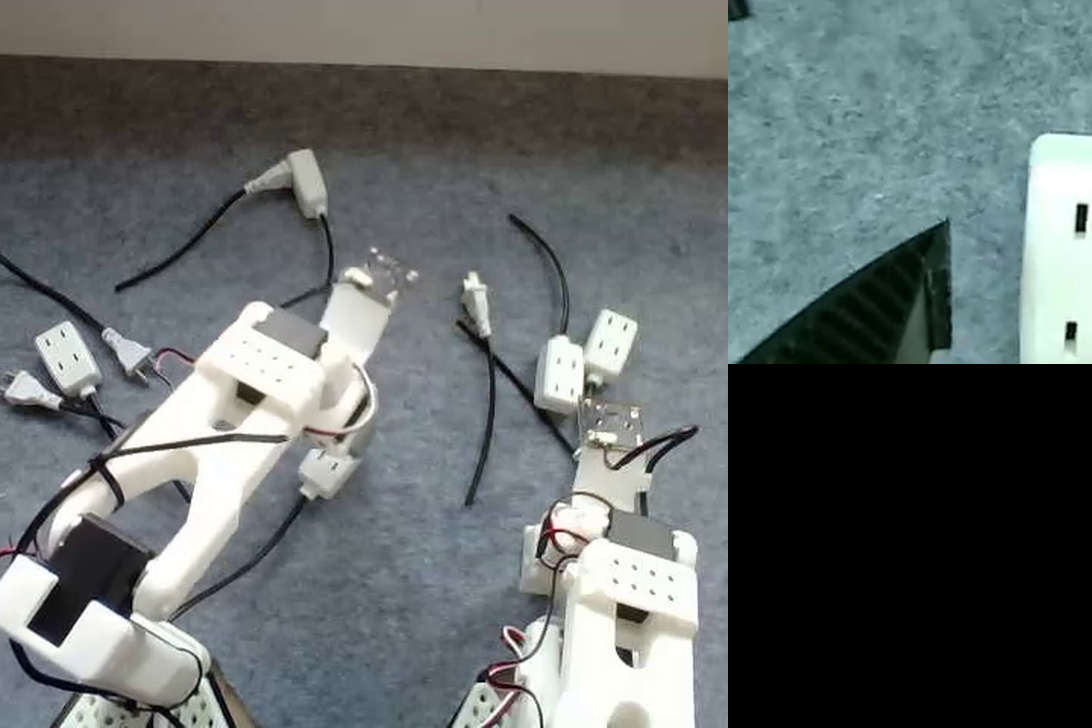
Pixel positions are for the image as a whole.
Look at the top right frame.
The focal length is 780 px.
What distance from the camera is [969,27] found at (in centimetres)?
13.7

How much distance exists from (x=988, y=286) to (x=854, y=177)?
0.113ft

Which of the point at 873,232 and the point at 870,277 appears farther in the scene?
the point at 873,232

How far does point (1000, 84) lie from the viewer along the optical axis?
0.461ft

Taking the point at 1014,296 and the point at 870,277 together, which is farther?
the point at 1014,296

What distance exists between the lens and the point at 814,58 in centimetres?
14.3

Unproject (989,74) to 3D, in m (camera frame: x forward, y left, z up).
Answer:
(0.140, -0.014, 0.019)

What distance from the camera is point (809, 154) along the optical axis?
0.150 metres

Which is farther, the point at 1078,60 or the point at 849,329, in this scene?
the point at 1078,60

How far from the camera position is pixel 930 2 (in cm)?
13.7

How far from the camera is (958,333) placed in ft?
0.529

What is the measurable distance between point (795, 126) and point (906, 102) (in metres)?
0.021

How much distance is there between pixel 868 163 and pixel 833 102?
0.043 ft

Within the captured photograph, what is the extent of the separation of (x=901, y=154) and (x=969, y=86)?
0.060 feet

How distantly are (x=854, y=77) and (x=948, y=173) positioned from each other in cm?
2.5

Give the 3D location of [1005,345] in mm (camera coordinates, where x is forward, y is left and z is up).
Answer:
(161, -20, -33)

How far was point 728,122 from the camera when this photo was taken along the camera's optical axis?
0.150m

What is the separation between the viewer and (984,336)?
0.161 meters

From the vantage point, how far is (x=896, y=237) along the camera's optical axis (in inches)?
6.08

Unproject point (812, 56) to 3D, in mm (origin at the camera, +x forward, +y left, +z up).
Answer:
(143, 17, 23)
